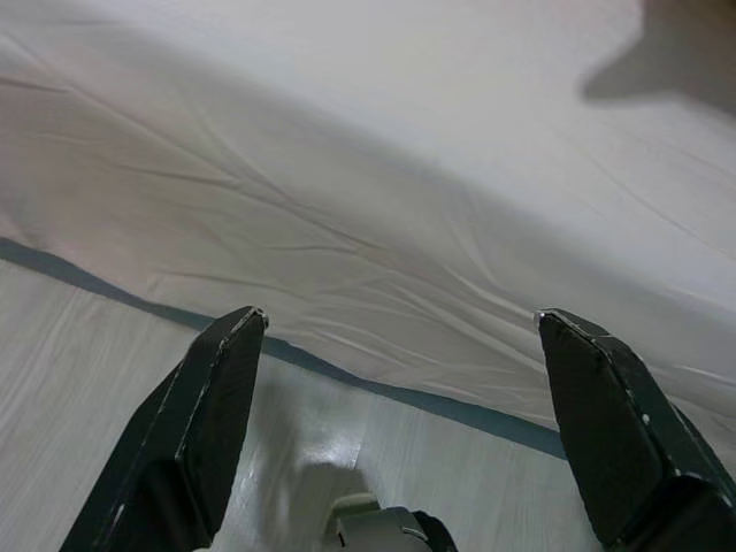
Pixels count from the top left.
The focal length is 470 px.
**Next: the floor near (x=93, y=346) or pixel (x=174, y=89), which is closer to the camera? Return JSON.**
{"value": "pixel (x=174, y=89)"}

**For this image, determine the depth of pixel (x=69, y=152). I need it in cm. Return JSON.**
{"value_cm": 23.5}

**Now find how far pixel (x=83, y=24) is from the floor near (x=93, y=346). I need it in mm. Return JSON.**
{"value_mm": 462}

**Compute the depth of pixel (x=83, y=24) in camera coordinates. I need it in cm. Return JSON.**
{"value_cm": 17.5}

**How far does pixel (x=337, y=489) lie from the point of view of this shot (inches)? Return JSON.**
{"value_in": 21.2}

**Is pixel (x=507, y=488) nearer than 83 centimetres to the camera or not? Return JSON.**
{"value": true}

